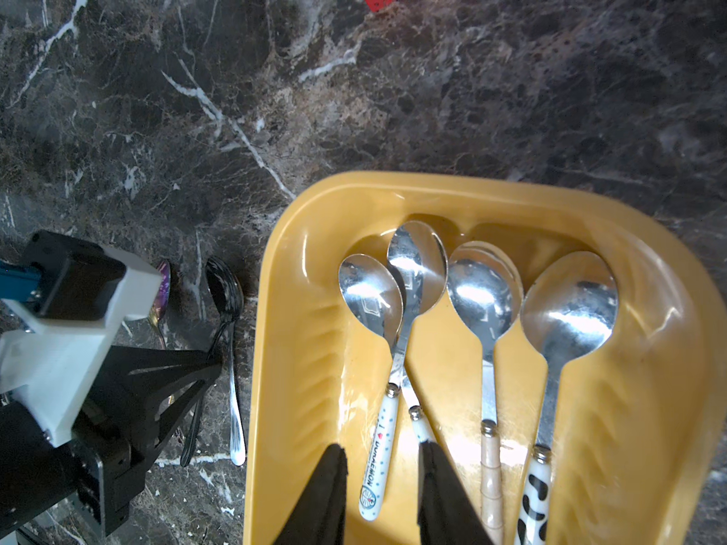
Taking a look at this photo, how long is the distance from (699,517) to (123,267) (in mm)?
295

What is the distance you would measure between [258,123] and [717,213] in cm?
25.5

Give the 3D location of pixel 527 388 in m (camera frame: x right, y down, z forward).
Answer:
(0.086, 0.057, 0.154)

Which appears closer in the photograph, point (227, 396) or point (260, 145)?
point (260, 145)

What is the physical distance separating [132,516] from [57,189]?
354 millimetres

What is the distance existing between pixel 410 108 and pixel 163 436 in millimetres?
263

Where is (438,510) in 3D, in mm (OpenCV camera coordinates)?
(17, 51, 68)

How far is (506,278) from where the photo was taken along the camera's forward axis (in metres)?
0.136

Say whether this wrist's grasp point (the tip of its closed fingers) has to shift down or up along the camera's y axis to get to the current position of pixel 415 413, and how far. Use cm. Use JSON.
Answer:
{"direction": "down", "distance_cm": 2.5}

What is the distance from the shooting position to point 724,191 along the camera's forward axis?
0.118m

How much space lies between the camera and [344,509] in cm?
8.5

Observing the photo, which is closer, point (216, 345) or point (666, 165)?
point (666, 165)

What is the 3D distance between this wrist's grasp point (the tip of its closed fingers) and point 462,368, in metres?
0.091

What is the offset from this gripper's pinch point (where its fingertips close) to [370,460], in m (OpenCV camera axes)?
(-0.001, 0.059, 0.098)

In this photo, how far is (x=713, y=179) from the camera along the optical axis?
0.392 ft

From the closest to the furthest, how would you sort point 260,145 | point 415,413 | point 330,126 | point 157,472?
point 415,413 < point 330,126 < point 260,145 < point 157,472

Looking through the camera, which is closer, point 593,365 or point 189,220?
point 593,365

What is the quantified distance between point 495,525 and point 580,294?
12.5cm

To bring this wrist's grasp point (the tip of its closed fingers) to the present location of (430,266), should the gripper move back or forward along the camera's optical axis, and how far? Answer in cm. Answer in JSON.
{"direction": "forward", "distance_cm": 5.9}

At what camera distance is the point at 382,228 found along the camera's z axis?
176 millimetres

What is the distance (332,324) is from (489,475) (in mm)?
118

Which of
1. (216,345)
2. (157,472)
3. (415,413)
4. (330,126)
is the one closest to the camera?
(415,413)

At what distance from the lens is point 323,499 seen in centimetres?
6.8

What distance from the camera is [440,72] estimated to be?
164 millimetres

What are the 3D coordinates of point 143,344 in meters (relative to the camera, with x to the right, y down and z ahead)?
(-0.217, 0.067, 0.313)

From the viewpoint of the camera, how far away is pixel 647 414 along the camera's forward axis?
0.332ft

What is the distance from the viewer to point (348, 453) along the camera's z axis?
212 millimetres
